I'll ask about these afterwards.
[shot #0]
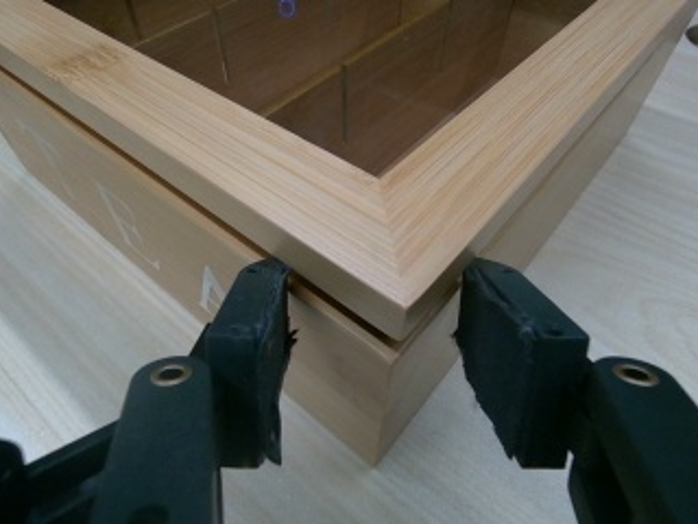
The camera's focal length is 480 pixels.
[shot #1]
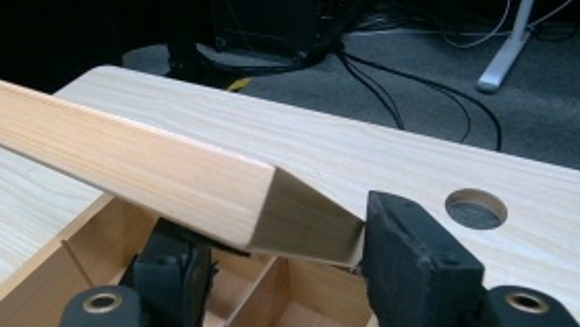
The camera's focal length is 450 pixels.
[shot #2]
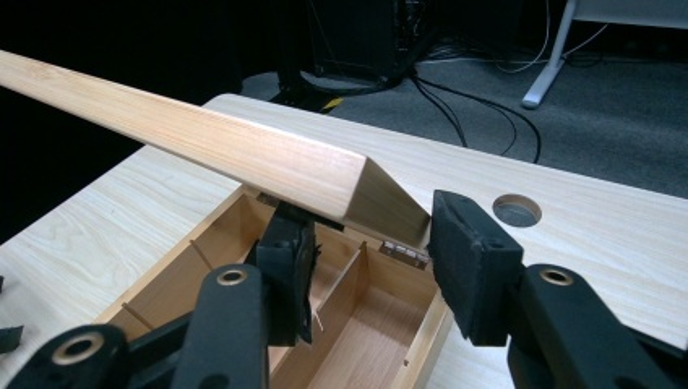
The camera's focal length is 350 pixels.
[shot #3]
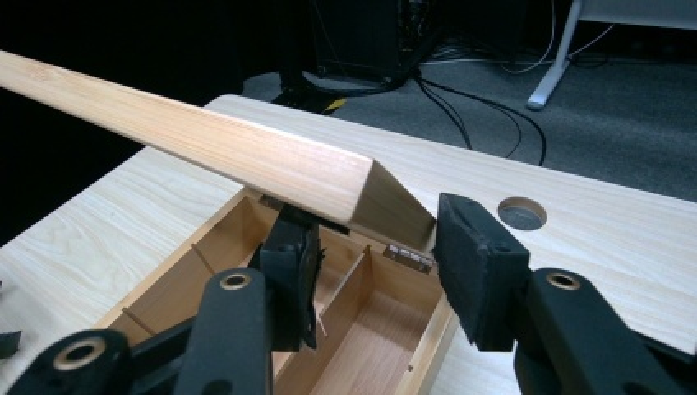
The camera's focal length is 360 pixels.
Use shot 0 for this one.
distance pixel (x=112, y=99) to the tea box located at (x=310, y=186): 55 mm
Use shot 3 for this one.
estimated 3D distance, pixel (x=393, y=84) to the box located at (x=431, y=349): 1648 mm
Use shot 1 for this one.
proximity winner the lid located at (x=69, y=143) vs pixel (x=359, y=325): The lid located at (x=69, y=143)
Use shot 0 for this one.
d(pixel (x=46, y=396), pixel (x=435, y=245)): 159 mm
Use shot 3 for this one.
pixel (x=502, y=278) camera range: 71 mm
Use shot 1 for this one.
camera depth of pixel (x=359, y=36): 1947 mm
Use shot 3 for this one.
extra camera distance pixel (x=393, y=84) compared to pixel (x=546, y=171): 1309 mm
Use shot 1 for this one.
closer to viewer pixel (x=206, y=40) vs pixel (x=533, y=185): Pixel (x=533, y=185)
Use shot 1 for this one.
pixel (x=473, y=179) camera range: 427 mm
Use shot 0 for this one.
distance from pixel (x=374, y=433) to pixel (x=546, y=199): 86 mm
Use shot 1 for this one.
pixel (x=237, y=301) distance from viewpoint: 336 mm
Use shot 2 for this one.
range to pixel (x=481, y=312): 74 mm
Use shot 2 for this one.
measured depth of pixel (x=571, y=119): 1400 mm
